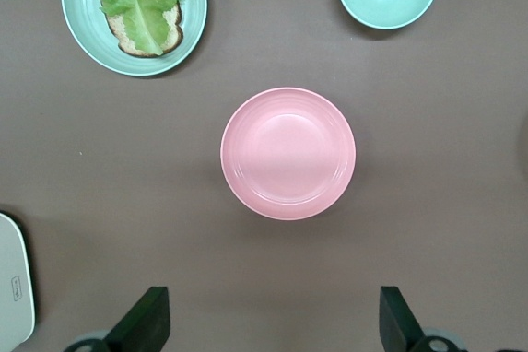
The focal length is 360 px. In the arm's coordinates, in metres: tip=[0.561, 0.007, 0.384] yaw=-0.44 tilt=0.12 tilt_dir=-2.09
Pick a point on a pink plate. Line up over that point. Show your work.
Pink plate: at (287, 142)
Spot straight below the gripper: (293, 148)
Gap right in the picture ≈ -0.007 m
Gap up in the picture ≈ 0.009 m
Picture right, in the arm's axes = (cos(yaw), sin(yaw)) = (cos(-0.44), sin(-0.44)) = (0.905, -0.426)
Picture up, in the arm's axes = (-sin(yaw), cos(yaw)) = (0.426, 0.905)
Move = gap right × picture right + gap up × picture up = -0.007 × (0.905, -0.426) + 0.009 × (0.426, 0.905) = (-0.003, 0.011) m
New position = tip + move = (0.561, 0.007) + (-0.003, 0.011) = (0.558, 0.018) m
Distance to move = √((-0.003)² + 0.011²) = 0.011 m
Lined up already (within 0.02 m)? 0.011 < 0.02, so yes
